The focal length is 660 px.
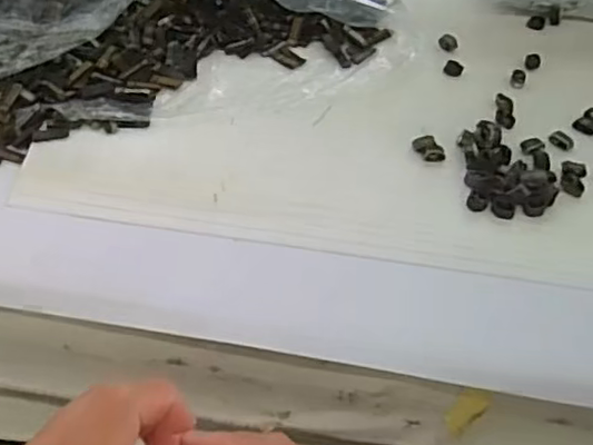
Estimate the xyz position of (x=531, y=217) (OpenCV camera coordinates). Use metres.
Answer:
(0.172, -0.007, 0.516)

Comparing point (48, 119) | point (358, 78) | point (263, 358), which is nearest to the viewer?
point (263, 358)

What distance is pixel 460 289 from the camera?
0.487 metres

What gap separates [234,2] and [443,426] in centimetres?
39.2

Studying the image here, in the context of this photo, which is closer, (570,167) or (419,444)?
(419,444)

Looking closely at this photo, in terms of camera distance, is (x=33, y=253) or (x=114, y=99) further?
(x=114, y=99)

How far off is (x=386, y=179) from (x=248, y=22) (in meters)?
0.210

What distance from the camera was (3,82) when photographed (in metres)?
0.526

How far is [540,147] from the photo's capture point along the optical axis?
1.810 ft

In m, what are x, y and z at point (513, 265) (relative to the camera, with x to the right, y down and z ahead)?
(0.149, 0.026, 0.489)

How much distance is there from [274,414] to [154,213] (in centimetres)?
16.0

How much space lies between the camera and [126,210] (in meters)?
0.484

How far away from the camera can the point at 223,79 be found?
0.577 m

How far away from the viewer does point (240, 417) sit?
1.553ft

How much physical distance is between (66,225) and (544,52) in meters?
0.467

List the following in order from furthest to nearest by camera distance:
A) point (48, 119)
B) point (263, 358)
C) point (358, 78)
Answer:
point (358, 78), point (48, 119), point (263, 358)

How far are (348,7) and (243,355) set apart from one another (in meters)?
0.356

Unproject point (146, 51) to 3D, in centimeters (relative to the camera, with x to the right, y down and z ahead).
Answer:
(-13.5, -15.3, 56.9)

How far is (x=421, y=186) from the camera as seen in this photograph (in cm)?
52.4

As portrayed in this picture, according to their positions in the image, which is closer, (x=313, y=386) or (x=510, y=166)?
(x=313, y=386)

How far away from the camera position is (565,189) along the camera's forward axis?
0.533 meters

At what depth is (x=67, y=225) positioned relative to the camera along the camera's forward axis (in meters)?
0.470

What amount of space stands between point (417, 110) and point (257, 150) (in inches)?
5.85
